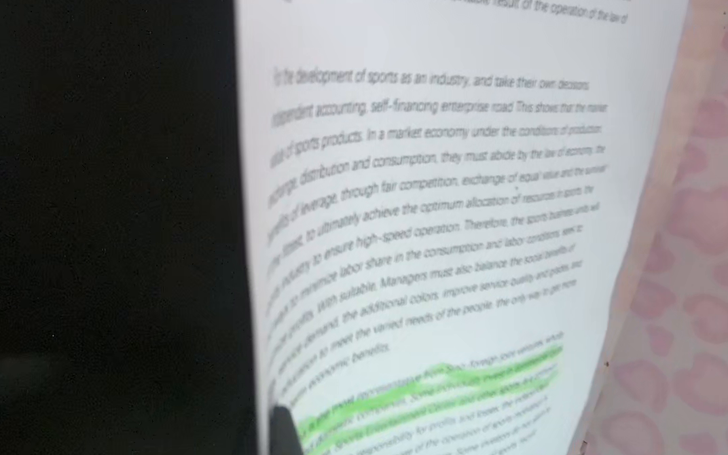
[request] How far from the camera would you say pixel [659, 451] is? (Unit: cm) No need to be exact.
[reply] 78 cm.
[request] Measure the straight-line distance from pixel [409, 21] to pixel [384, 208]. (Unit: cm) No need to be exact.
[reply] 4 cm.
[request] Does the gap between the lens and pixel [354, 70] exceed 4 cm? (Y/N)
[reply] Y.
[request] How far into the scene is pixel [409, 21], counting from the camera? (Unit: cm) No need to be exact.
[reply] 10 cm.
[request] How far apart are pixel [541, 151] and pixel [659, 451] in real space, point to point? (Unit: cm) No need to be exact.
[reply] 78 cm.
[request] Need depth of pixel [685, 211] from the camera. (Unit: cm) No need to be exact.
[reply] 77 cm.
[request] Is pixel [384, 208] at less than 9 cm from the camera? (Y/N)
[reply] N.
